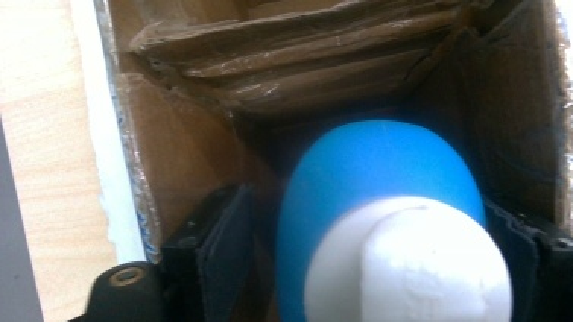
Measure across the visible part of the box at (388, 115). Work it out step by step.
Physical size ≈ 10.4 cm
Opposite edges: (121, 130), (569, 105)
Size in the image = √((569 − 121)² + (130 − 105)²) = 449 px
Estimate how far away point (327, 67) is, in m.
0.128
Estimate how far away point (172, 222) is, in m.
0.078
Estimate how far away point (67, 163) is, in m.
0.268
